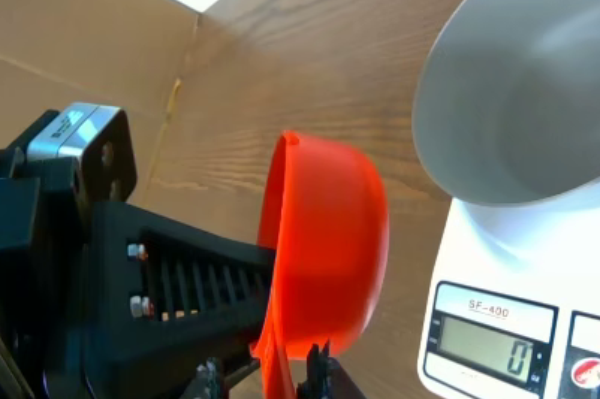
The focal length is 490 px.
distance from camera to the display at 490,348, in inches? Approximately 9.5 in
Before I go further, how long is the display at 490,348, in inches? Approximately 1.9 in
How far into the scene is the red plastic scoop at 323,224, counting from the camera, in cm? Approximately 12.0 cm
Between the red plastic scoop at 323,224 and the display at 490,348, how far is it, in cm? Approximately 17.0 cm
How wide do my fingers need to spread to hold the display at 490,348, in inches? Approximately 0.8 in
